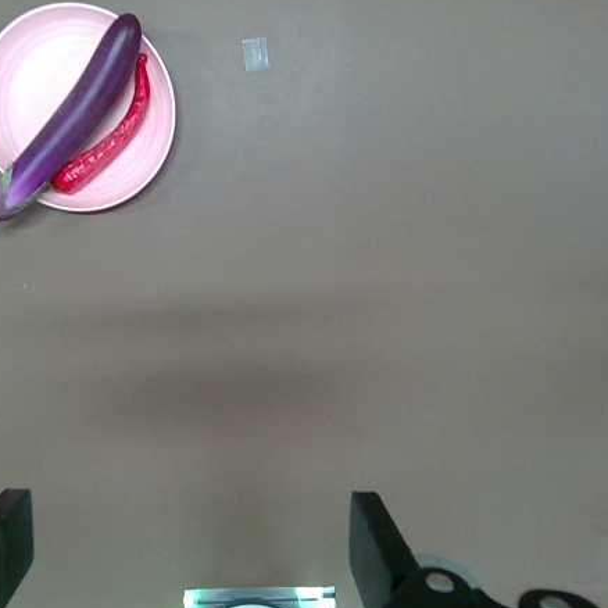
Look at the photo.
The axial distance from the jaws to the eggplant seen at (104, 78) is 0.355 m.
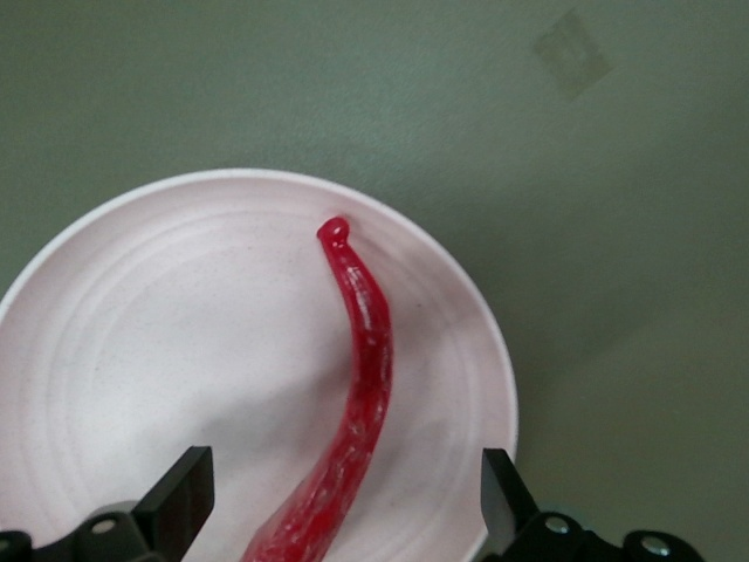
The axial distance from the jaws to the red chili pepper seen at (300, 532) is 0.015 m.
